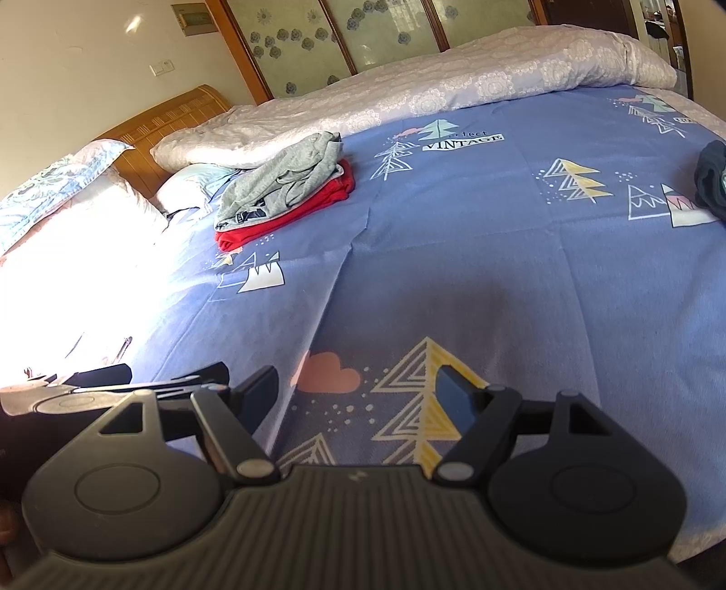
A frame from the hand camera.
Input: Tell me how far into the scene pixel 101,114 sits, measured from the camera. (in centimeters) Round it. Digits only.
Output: 105
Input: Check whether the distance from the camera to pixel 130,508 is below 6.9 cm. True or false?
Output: true
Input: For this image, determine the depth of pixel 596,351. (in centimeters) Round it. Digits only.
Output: 21
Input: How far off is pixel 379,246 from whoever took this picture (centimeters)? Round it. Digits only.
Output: 42
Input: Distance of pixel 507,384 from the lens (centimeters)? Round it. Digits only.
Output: 22
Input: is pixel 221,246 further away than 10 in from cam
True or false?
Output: true
